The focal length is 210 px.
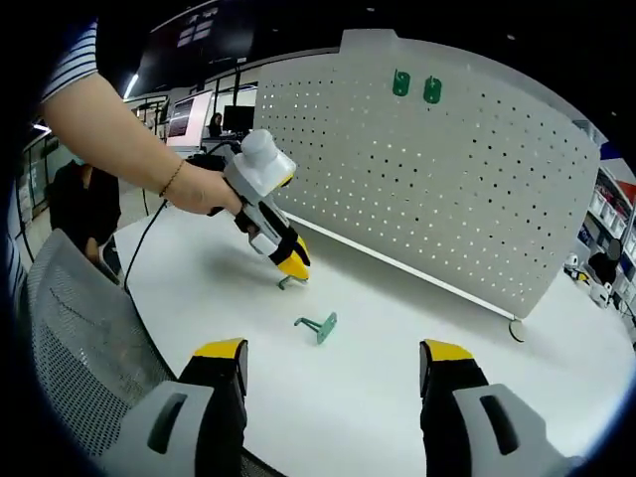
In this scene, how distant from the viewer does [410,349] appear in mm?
231

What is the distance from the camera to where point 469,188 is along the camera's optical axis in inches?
10.14

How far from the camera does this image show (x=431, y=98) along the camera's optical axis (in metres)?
0.23

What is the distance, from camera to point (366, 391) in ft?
0.59

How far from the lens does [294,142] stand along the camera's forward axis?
1.294 ft

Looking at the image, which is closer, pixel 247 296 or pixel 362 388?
pixel 362 388

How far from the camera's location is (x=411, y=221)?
33.2cm

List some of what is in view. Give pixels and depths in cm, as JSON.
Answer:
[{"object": "white perforated mounting plate", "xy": [447, 189], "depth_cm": 27.8}]

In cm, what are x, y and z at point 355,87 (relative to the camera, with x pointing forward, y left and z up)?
(28.3, -4.2, 26.5)

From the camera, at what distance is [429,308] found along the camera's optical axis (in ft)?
0.97

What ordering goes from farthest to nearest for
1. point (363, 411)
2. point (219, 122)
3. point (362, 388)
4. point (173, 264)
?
point (219, 122) → point (173, 264) → point (362, 388) → point (363, 411)

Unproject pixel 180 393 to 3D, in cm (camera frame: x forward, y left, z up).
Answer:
(4.6, 5.4, -5.4)

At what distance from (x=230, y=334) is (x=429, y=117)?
1.314 ft

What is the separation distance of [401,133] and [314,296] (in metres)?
0.28

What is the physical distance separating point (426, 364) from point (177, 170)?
0.30 meters

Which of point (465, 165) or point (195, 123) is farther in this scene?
point (195, 123)

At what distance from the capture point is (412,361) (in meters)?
0.22

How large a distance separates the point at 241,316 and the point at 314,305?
0.10 m
